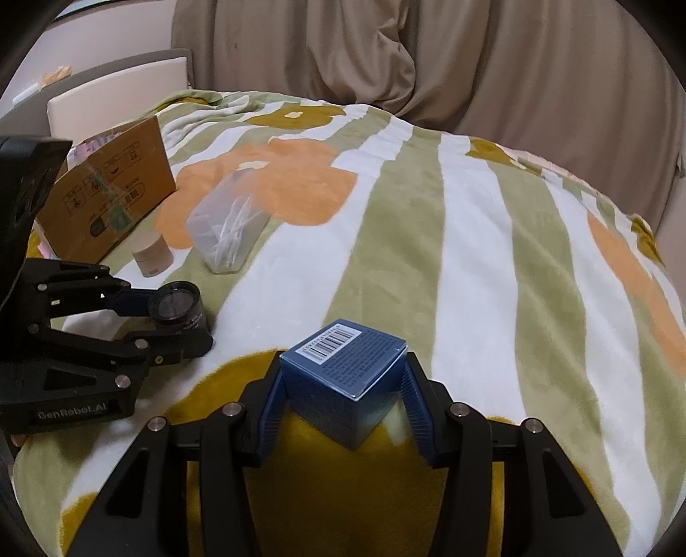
Tell me the distance from the viewpoint to the blue box at (343, 377). Use mm.
=> 89
Depth-wise, the spot at pixel (262, 188) or the spot at pixel (308, 257): which comes first?
=> spot at pixel (308, 257)
Would the spot at pixel (408, 384) be more than 46mm from the camera in this shot?
=> yep
Estimate the camera's range to the spot at pixel (302, 352). Use mm.
=> 100
Estimate depth: the spot at pixel (457, 126). Use mm.
=> 694
